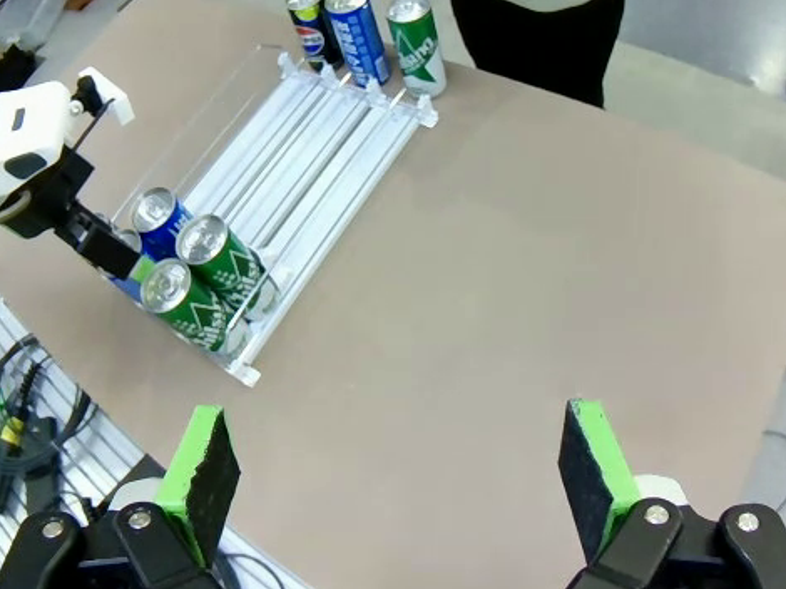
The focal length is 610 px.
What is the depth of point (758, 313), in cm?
52.5
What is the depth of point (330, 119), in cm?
74.5
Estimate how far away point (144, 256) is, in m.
0.538
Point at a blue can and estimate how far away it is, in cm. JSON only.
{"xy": [350, 9], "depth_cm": 66.4}
